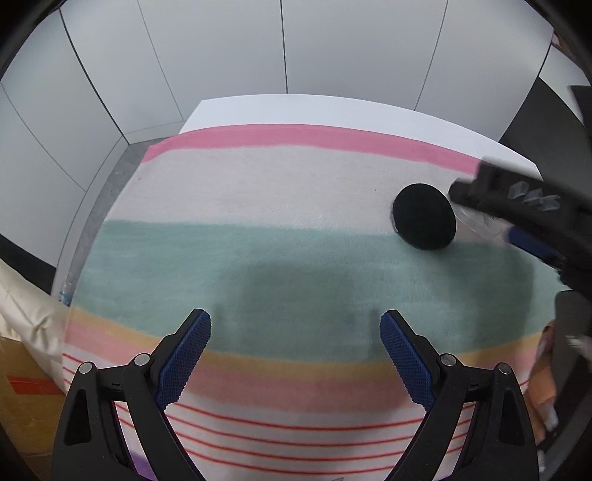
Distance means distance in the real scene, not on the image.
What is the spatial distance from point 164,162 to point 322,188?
153 mm

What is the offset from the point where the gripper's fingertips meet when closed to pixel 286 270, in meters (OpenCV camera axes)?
(-0.005, -0.022, 0.009)

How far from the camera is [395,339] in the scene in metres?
0.093

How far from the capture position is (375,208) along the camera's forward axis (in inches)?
6.08

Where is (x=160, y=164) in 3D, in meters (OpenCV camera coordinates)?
(-0.131, -0.083, 0.183)

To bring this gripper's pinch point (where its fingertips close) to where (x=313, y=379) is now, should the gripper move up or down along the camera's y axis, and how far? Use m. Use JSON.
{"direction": "down", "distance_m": 0.039}

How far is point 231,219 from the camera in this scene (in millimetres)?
154

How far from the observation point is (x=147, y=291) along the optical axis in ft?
0.443

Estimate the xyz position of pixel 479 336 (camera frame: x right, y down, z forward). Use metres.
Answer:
(0.133, 0.062, 0.114)

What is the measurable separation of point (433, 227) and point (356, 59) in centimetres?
69.3

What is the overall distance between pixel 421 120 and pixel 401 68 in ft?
1.819

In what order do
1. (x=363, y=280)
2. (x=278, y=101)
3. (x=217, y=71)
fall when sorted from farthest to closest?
(x=217, y=71) > (x=278, y=101) > (x=363, y=280)

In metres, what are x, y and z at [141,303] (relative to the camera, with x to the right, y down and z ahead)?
(-0.109, 0.038, 0.132)

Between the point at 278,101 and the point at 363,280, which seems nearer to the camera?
the point at 363,280

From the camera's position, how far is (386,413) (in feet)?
0.336

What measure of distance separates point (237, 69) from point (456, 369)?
88.2 cm

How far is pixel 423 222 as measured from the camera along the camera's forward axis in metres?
0.139

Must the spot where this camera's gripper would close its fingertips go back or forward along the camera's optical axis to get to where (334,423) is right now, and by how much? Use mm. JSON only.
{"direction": "back", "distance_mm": 28}

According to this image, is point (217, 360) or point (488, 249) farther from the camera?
point (488, 249)

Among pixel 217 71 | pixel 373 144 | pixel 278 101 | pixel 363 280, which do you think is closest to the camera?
pixel 363 280

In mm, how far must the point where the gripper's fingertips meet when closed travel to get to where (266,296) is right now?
18

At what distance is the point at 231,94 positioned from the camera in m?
0.683

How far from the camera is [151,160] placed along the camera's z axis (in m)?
0.188

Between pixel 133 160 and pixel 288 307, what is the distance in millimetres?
1168

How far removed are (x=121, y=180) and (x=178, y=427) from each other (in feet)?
3.658

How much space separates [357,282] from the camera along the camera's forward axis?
0.443ft
